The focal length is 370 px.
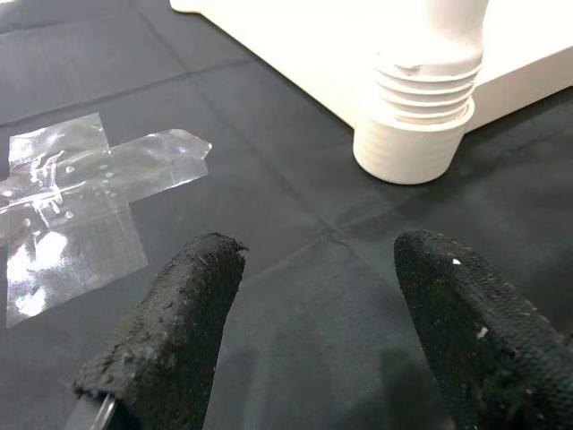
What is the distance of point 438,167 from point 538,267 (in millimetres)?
67

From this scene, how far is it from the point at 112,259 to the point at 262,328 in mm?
78

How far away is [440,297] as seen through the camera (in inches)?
3.03

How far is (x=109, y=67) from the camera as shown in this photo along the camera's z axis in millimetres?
299

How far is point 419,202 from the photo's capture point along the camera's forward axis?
19.5 cm

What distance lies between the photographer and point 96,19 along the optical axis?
0.378m

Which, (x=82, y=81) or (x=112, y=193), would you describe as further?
(x=82, y=81)

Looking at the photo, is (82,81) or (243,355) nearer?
(243,355)

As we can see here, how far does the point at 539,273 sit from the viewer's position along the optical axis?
0.543 feet

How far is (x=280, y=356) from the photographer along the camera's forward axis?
0.142 m

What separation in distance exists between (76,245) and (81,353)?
2.21 inches

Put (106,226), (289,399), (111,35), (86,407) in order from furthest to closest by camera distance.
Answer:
(111,35) → (106,226) → (289,399) → (86,407)

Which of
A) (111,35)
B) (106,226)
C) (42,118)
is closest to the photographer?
(106,226)

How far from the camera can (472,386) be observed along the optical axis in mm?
67

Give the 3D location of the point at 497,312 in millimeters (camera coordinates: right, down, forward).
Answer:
(36, 16, 63)

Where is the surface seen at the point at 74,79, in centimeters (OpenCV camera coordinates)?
(-17.2, -11.2, 28.8)

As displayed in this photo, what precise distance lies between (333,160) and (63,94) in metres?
0.212

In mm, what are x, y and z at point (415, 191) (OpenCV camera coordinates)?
(69, -15, 200)

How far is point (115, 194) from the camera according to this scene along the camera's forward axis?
0.638 feet

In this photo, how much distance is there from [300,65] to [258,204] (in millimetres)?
120

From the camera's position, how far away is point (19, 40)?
1.128 feet

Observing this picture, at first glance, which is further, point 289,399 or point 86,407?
point 289,399
